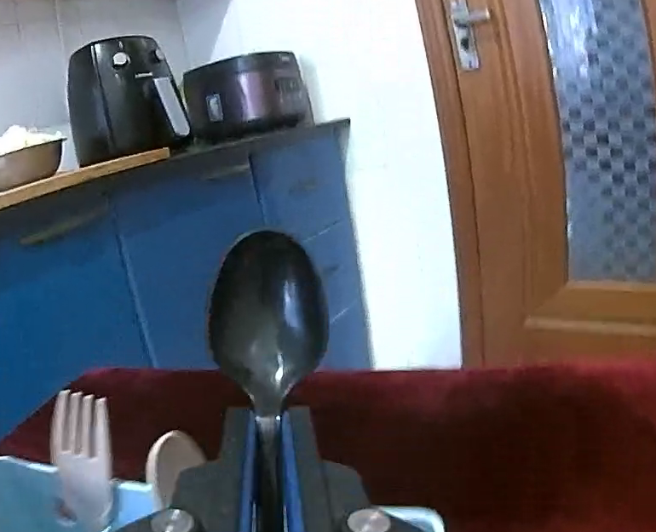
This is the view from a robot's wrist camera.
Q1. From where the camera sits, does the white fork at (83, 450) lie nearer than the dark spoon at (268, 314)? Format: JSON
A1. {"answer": false}

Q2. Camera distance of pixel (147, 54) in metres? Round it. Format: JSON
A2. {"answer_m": 1.05}

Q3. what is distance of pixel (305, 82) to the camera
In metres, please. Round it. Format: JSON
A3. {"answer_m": 1.42}

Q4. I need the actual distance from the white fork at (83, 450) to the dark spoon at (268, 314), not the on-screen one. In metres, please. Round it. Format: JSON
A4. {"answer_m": 0.10}

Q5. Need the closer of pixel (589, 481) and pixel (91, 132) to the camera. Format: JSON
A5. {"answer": "pixel (589, 481)"}

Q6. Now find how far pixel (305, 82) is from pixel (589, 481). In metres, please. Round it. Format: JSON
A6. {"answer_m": 1.34}

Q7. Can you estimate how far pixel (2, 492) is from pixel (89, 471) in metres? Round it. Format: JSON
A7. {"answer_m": 0.07}

